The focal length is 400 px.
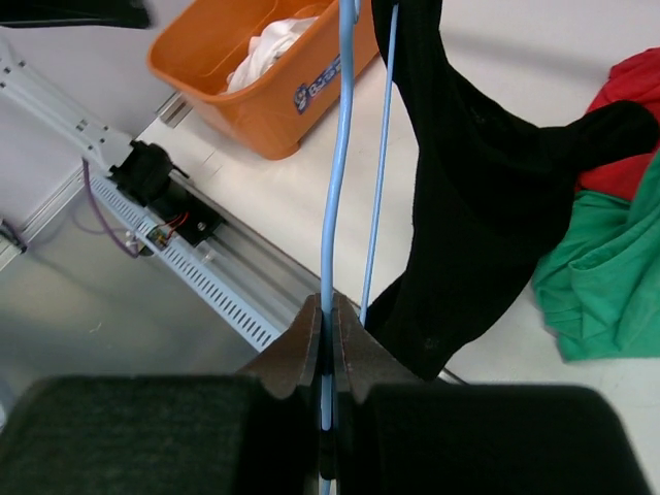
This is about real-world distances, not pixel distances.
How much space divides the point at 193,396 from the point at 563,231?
19.01 inches

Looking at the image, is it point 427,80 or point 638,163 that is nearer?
point 427,80

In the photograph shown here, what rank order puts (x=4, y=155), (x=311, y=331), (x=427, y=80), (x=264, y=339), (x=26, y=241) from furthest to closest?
1. (x=26, y=241)
2. (x=4, y=155)
3. (x=264, y=339)
4. (x=427, y=80)
5. (x=311, y=331)

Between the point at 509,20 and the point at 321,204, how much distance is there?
45.6 centimetres

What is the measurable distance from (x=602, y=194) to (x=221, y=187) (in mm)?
563

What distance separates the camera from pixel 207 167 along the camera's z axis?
740 millimetres

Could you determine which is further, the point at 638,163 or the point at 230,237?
the point at 230,237

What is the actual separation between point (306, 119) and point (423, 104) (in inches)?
17.30

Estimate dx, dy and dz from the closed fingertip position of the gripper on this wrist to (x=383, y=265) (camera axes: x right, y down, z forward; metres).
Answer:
(0.073, 0.000, 0.403)

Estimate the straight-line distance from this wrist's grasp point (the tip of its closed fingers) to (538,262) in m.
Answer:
0.397

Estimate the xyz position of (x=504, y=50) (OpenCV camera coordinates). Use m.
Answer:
(0.285, -0.332, 0.654)

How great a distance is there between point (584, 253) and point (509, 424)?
469 millimetres

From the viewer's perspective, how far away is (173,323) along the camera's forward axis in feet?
2.008

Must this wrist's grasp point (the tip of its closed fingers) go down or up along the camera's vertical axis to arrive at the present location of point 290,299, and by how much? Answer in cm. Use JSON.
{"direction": "down", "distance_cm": 4.9}

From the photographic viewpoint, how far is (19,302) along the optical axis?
73.4 cm

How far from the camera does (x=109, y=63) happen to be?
30.69 inches

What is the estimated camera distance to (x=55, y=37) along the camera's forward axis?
69.7cm

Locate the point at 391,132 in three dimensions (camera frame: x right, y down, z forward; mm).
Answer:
(97, -194, 648)

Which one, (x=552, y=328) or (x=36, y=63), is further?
(x=36, y=63)

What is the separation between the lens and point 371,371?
77 millimetres

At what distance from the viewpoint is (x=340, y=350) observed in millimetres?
90

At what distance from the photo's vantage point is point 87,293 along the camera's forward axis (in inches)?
27.32

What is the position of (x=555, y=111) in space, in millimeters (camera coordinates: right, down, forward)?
(325, -204, 577)

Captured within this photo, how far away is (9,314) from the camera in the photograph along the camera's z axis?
72.9 cm

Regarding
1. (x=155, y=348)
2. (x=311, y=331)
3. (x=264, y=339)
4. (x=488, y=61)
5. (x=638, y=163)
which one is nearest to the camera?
(x=311, y=331)

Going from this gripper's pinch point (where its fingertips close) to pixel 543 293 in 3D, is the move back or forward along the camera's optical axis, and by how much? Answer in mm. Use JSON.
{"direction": "forward", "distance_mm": 296}

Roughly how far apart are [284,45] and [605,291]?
0.566m
